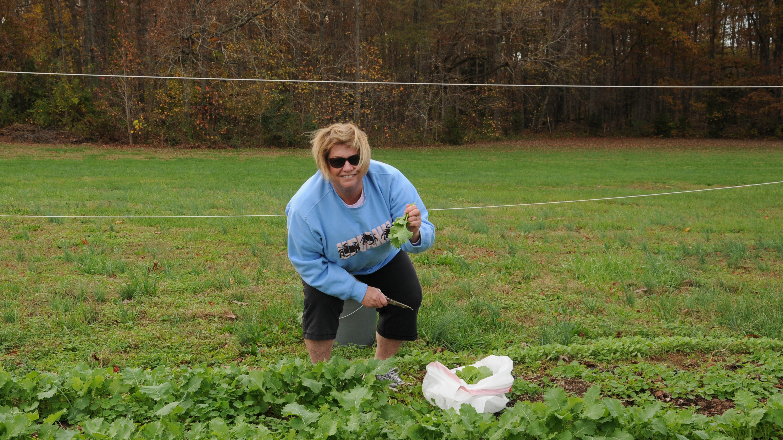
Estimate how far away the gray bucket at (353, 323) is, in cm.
374.8
